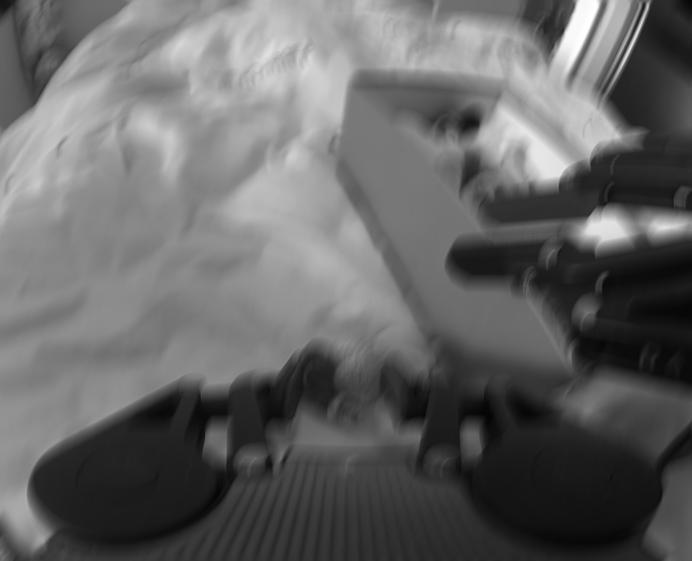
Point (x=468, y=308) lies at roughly 0.200 meters from the camera.
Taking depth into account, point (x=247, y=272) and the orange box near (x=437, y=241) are 0.149 meters apart.
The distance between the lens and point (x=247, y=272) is 0.253 meters.
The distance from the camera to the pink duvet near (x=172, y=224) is 0.266 meters.
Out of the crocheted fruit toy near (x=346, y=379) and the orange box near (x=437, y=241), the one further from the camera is the orange box.
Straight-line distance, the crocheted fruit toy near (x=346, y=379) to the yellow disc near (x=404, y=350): 0.108 meters.
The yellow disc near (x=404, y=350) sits 0.238 meters from the camera.
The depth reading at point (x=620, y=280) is 0.066 meters.
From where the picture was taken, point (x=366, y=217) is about 0.315 meters away.
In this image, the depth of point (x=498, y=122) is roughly 0.353 meters.
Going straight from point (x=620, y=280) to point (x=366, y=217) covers 0.264 meters.
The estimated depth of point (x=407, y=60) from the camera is 0.548 meters.
